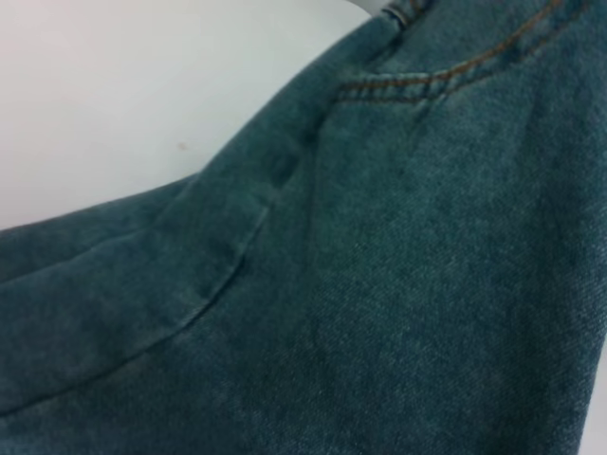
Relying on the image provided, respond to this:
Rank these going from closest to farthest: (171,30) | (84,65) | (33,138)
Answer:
(33,138), (84,65), (171,30)

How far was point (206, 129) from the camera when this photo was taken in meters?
0.346

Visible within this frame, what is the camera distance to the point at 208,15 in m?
0.441

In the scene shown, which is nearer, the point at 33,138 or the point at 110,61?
the point at 33,138

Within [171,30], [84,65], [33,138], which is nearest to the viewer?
[33,138]

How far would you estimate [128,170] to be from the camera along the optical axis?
288mm

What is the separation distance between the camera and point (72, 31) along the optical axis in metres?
0.337

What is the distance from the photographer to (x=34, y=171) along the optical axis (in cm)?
25.6

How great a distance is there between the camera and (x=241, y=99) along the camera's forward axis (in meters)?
0.390

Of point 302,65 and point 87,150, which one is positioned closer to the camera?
point 87,150

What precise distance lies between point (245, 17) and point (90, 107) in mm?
215

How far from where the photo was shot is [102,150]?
0.942 feet

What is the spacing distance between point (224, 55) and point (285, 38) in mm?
96

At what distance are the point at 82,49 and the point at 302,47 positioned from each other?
216 mm

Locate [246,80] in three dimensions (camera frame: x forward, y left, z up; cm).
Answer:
(40.9, 3.7, 10.9)

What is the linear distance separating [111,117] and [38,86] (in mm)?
37

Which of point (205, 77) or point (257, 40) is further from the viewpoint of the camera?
point (257, 40)

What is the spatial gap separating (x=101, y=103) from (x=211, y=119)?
0.223 feet

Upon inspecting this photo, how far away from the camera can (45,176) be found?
0.258 meters

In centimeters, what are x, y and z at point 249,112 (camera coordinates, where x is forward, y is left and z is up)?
(38.5, 3.2, 8.1)

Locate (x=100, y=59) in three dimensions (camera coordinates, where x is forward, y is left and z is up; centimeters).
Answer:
(33.3, 11.3, 10.0)

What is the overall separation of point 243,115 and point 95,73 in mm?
95

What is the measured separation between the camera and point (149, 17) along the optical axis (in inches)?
15.47
